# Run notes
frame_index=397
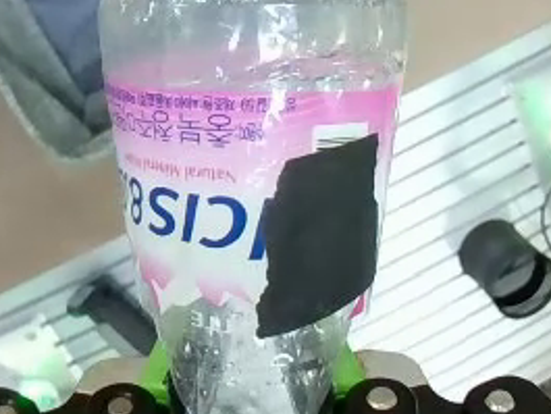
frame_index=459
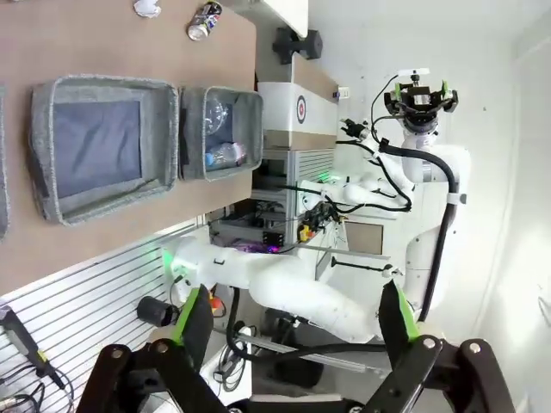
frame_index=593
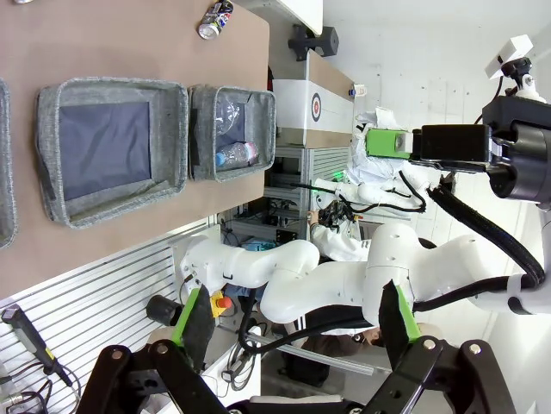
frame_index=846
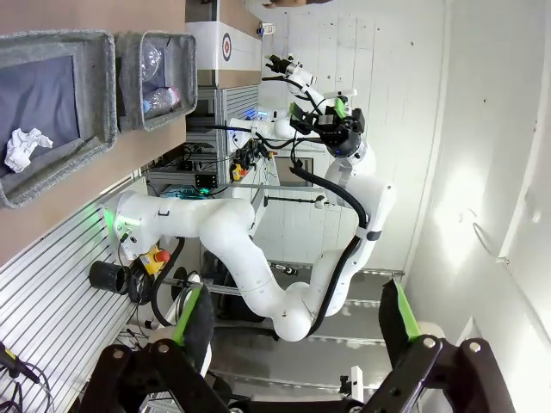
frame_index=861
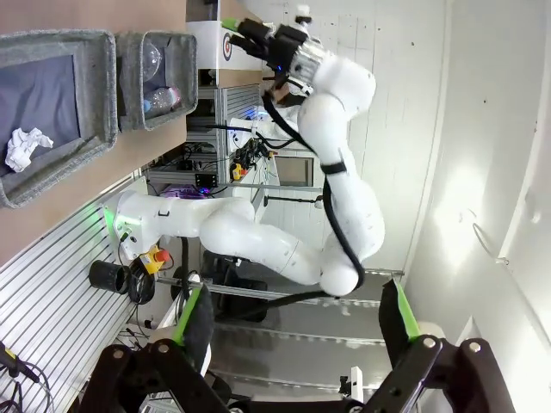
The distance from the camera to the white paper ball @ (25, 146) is 0.344 meters.
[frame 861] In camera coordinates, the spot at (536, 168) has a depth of 1.454 meters.
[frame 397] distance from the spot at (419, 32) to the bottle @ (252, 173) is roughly 0.556 meters
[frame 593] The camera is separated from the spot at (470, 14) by 2.361 meters.
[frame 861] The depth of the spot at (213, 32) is 1.502 meters.
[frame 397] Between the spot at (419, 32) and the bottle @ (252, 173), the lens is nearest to the bottle @ (252, 173).
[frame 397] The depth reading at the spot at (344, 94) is 0.100 meters.
